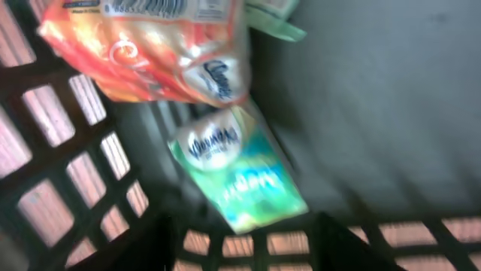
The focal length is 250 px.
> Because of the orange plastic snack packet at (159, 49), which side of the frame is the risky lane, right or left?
Left
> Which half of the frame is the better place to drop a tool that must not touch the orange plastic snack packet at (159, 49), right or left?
Right
